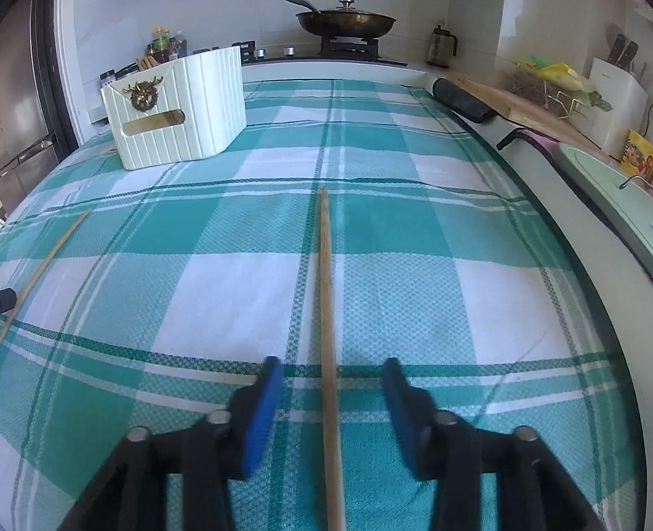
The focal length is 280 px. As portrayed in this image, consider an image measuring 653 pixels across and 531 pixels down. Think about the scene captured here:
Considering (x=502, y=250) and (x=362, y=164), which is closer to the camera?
(x=502, y=250)

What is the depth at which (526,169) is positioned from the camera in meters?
0.236

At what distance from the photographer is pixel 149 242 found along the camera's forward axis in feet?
0.619

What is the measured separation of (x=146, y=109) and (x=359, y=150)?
9.70 inches

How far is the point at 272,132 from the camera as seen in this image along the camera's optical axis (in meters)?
0.333

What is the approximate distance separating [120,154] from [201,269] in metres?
0.261

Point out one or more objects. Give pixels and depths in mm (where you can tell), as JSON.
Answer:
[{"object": "lidded pan", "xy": [343, 22]}, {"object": "cutting board", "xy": [519, 104]}, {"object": "knife block", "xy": [616, 90]}, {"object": "cream ribbed holder", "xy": [184, 109], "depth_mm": 238}]

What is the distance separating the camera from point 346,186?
237 millimetres

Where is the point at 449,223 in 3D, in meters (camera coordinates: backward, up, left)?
(-0.204, 0.034, -0.095)

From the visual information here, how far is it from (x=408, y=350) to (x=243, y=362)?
83 millimetres

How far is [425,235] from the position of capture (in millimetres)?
193

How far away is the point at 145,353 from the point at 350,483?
0.405 feet

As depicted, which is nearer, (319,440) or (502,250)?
(319,440)

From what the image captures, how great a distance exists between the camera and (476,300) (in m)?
0.154

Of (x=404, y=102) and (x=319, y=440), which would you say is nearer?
(x=319, y=440)

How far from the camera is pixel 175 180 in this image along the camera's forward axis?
0.254 metres

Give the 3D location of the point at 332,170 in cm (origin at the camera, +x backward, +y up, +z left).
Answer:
(-25.6, 8.9, -0.5)

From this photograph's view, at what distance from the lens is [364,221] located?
0.667 feet
